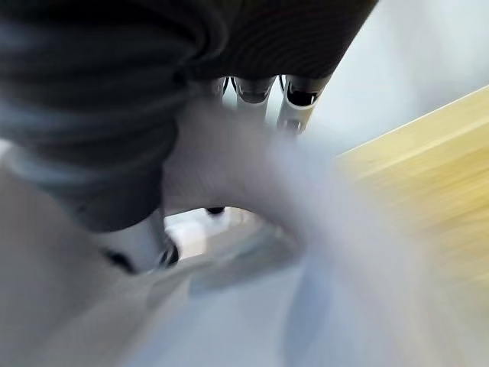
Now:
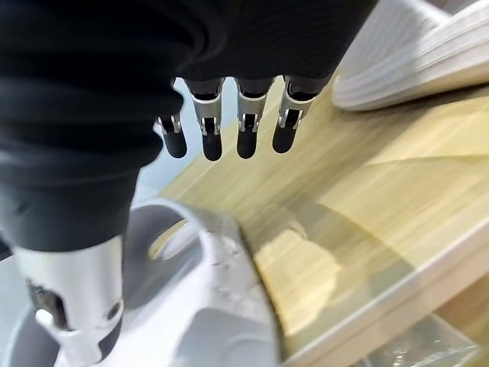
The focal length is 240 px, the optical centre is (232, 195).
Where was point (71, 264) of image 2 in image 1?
on the gripper
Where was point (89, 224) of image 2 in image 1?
on the gripper
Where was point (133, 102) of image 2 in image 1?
on the gripper
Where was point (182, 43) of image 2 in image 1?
on the gripper
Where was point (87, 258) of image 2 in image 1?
on the gripper
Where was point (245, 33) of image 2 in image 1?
on the gripper
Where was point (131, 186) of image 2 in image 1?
on the gripper
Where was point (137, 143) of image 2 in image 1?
on the gripper
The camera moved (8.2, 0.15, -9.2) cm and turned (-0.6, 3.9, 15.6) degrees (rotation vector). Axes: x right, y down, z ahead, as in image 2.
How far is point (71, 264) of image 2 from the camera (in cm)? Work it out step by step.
Same point in image 1: it moves with the camera, so can't triangulate
Depth by eye ≈ 7.2 cm
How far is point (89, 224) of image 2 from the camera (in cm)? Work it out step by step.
Same point in image 1: it moves with the camera, so can't triangulate
Depth by eye ≈ 6.6 cm
